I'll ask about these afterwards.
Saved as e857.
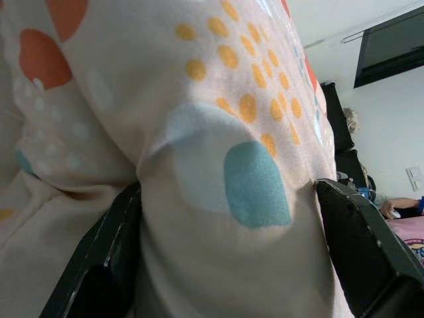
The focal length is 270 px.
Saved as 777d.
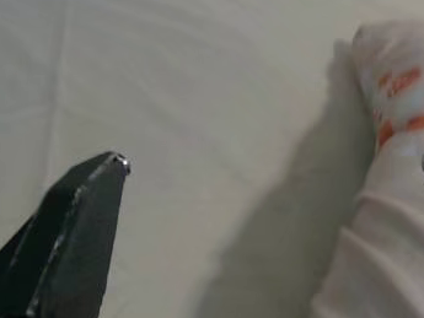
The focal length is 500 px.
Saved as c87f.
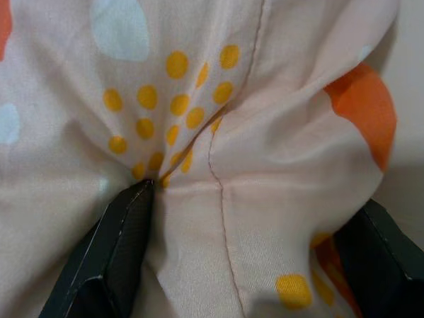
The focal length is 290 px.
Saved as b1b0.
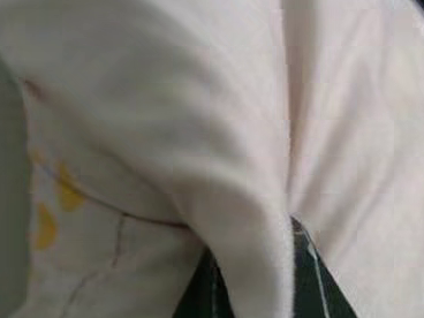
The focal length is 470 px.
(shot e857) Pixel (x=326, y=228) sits 9.5 cm from the camera.
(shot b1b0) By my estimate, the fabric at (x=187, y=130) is 8.6 cm from the camera.
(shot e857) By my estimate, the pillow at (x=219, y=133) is 7.4 cm from the camera.
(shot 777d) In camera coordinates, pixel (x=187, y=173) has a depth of 39.0 cm.
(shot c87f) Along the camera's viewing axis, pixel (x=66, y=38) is 7.8 cm out.
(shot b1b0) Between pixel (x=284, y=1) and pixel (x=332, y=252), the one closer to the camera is pixel (x=332, y=252).
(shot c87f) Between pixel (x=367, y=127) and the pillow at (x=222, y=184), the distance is 4.5 cm.
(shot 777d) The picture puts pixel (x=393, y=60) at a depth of 47.0 cm.
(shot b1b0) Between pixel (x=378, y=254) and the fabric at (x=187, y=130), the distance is 6.1 cm.
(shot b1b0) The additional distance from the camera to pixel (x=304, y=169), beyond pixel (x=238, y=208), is 3.4 cm.
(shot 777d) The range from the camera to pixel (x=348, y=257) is 27.6 cm.
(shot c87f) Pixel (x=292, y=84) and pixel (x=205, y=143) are 3.2 cm apart.
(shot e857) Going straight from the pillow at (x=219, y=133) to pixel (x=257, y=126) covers 1.8 cm.
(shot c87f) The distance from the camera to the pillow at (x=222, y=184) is 8.9 cm.
